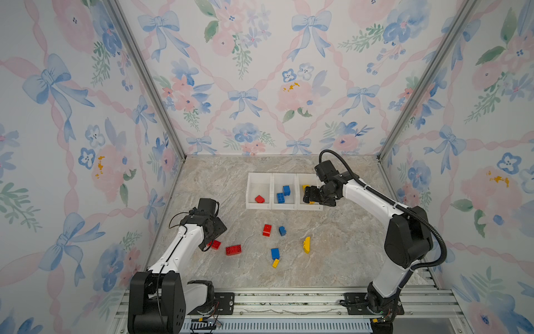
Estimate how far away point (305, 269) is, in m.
0.837
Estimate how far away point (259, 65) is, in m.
0.881
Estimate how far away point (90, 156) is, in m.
0.608
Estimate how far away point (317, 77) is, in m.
0.917
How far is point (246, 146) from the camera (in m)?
1.219
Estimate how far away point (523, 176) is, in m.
0.555
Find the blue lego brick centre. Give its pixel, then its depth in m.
(276, 253), 0.873 m
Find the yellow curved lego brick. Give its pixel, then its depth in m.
(307, 242), 0.876 m
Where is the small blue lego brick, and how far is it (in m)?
(282, 230), 0.928 m
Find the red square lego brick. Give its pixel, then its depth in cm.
(267, 228), 93.1 cm
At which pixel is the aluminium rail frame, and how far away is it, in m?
(255, 312), 0.741 m
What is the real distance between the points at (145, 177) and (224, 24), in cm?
69.4
